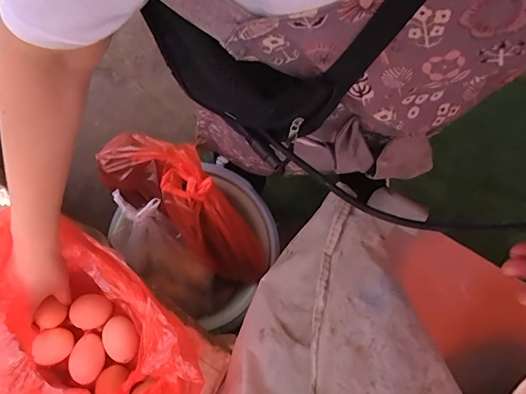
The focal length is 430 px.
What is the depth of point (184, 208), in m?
0.720
